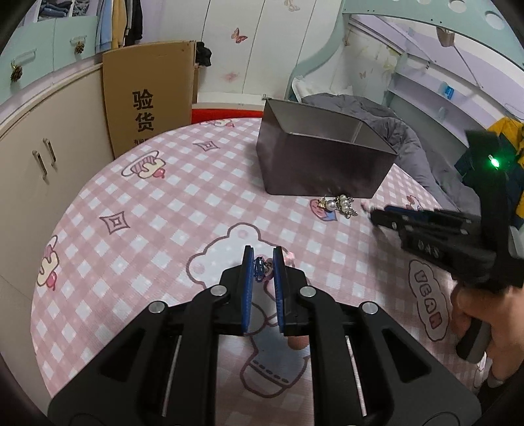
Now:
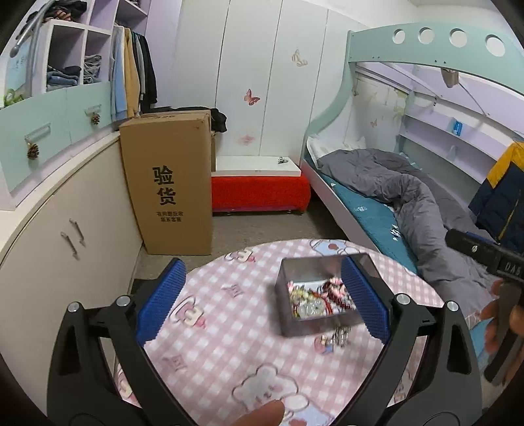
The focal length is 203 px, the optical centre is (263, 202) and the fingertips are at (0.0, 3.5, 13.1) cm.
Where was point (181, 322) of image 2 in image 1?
[135, 175]
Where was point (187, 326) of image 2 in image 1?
[141, 178]
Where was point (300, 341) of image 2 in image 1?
[291, 200]
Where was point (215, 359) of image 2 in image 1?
[170, 215]
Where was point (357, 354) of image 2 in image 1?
[368, 229]
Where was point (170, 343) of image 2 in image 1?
[114, 198]
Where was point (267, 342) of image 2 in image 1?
[245, 196]
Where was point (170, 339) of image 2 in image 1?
[116, 193]
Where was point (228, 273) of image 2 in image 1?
[202, 133]
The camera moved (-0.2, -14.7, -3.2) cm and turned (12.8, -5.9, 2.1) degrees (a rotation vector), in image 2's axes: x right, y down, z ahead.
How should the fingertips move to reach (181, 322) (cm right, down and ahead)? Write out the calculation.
Same point in image 1: (135, 175)
Lens distortion: too large to triangulate
Estimated depth ≈ 22.5 cm
Right of the camera ≈ -11.3 cm
Down from the camera ≈ 16.4 cm
From the fingertips = (right, down, depth) − fingertips = (-11.3, 16.4, 22.5) − (0.0, 3.5, 13.1) = (-11.3, 12.9, 9.4) cm
Between the fingers? no
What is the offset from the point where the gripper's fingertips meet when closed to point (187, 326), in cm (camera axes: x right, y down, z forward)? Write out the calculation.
Same point in image 1: (141, 178)
Lens distortion: too large to triangulate
Estimated depth ≈ 22.2 cm
Right of the camera ≈ -10.3 cm
Down from the camera ≈ 16.8 cm
From the fingertips = (right, down, depth) − fingertips = (-10.3, 16.8, 22.2) − (0.0, 3.5, 13.1) = (-10.3, 13.3, 9.1) cm
Between the fingers? no
